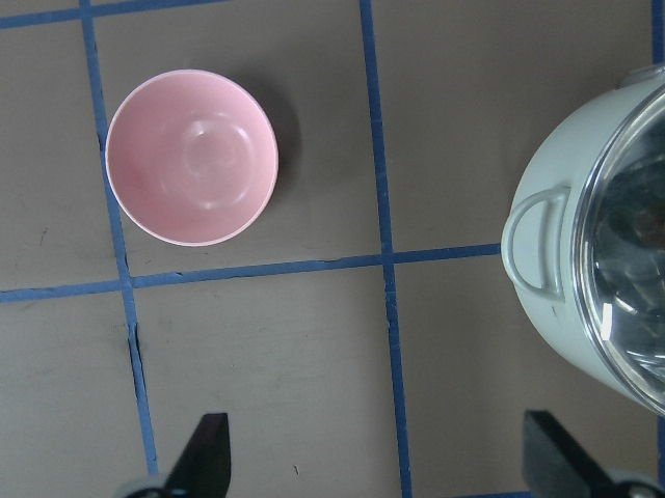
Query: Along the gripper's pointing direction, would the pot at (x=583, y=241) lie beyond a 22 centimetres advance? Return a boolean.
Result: false
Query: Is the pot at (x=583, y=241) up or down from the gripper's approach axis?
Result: up
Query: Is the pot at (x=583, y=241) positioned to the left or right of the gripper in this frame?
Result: right
